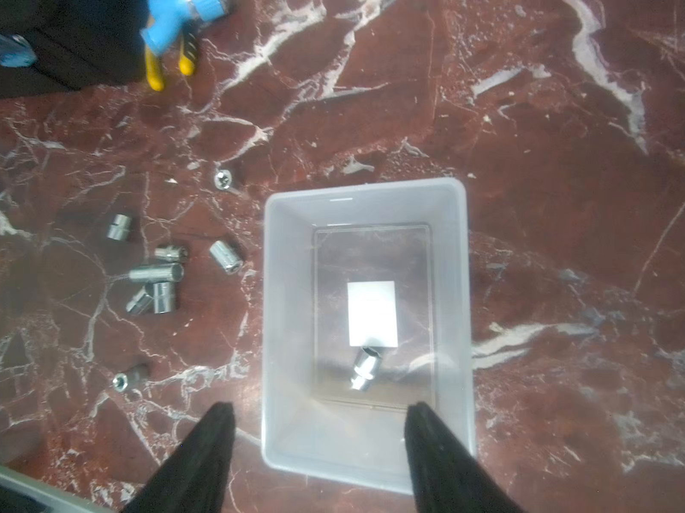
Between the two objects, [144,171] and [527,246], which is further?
[144,171]

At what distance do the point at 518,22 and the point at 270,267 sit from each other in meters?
0.243

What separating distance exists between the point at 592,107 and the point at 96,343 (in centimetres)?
45.9

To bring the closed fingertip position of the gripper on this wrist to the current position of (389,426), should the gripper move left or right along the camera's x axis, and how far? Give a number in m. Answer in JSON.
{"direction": "right", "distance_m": 0.038}

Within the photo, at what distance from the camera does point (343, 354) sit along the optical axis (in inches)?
8.85

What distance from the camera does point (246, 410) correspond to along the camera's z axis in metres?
0.239

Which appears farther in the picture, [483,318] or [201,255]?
[201,255]

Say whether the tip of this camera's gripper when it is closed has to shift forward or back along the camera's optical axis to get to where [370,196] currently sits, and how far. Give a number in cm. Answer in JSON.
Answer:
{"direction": "forward", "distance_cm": 7.4}

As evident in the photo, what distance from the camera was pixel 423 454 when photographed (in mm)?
85

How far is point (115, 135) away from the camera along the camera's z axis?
0.288m

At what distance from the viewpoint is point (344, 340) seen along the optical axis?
226 millimetres

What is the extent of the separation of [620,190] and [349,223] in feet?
0.572

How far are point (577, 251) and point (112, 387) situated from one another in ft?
1.326

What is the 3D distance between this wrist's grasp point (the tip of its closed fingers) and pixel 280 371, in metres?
0.089

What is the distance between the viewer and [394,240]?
224 millimetres

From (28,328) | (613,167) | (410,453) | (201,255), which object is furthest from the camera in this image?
(28,328)

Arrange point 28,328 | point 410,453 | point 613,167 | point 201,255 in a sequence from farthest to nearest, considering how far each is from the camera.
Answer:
point 28,328 → point 201,255 → point 613,167 → point 410,453

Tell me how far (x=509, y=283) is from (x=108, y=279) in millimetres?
361

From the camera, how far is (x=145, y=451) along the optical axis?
255 mm

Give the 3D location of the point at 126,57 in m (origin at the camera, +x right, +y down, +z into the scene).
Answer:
(-0.209, -0.179, 0.258)

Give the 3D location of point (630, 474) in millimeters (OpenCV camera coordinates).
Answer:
(171, 122, 192)

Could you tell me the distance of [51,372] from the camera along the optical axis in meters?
0.283

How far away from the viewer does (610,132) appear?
0.206 metres

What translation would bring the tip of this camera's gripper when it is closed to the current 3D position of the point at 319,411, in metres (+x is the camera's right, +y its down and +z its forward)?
(-0.010, 0.058, 0.119)

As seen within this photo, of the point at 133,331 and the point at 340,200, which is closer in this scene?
the point at 340,200

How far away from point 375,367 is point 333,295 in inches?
2.32

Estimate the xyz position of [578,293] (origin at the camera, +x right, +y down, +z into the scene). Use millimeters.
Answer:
(152, 23, 202)
